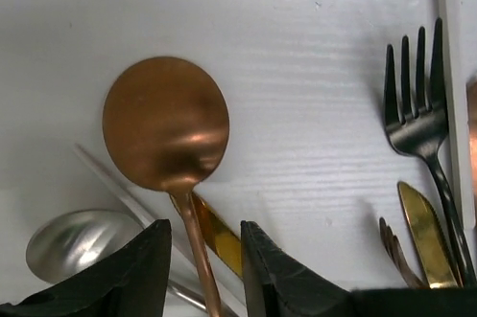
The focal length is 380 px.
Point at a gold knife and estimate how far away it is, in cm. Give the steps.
Pixel: (422, 222)
Opposite edges: (413, 239), (441, 229)
Span in pixels = √((441 − 413)² + (239 − 229)²) = 30 px
Real span ≈ 1.4 cm
Distance = focal length × real span / span in pixels = 380 × 1.4 / 30 = 17.7 cm
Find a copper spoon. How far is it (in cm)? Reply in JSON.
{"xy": [164, 119], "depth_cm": 14.0}
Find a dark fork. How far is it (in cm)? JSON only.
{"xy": [417, 131], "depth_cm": 16.2}
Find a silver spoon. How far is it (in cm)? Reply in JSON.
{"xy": [75, 239], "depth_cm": 15.7}
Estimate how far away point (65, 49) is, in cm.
14.1
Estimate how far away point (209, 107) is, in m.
0.145
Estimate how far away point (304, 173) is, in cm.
17.1
